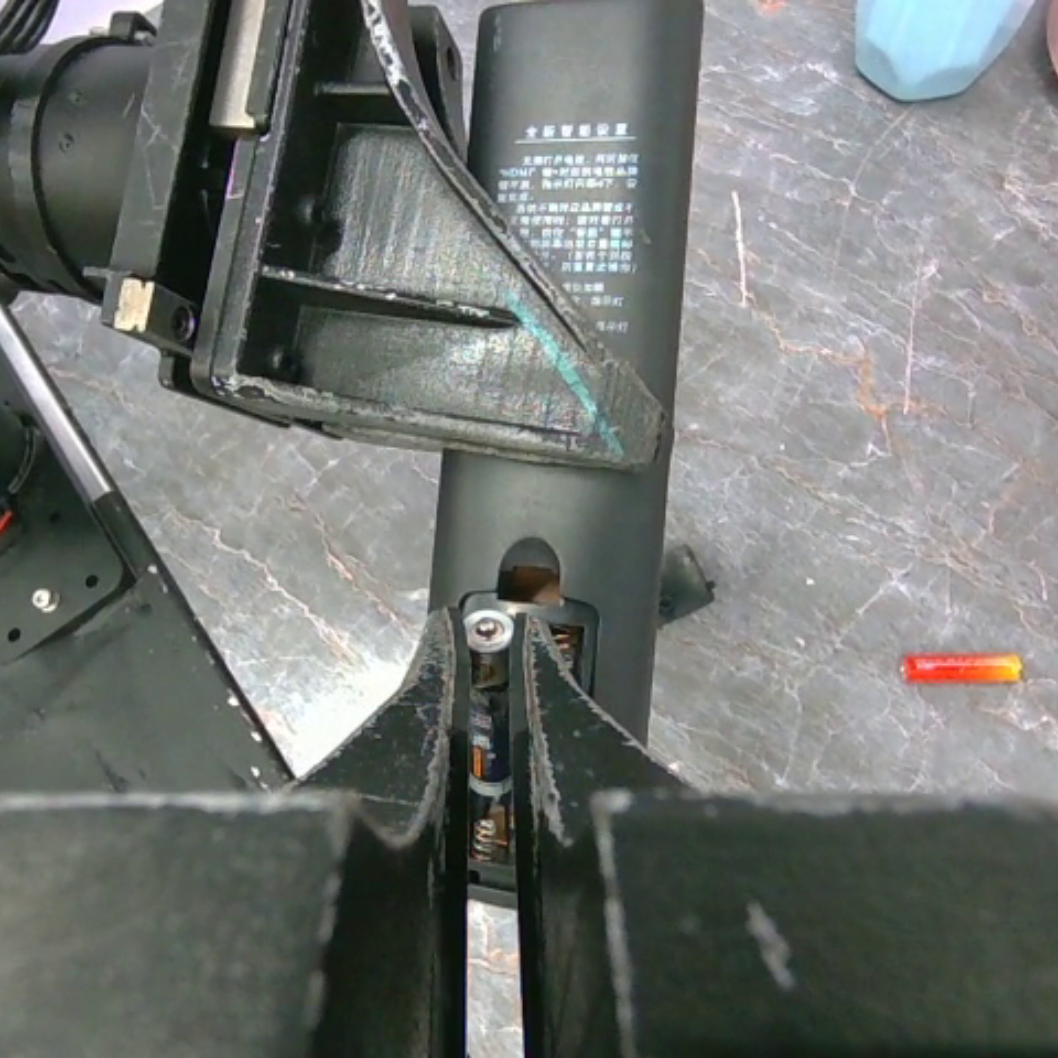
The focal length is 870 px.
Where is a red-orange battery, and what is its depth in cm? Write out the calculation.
Location: (920, 666)
Opposite edges: (904, 668), (1021, 668)
Span in the image = 1021 - 904 = 117 px
Physical span ~ 4.4 cm
Depth = focal length * physical span / span in the image = 870 * 4.4 / 117 = 32.7 cm
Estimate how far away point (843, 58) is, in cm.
45.8
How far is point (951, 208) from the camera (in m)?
0.417
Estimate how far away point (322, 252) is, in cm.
17.2
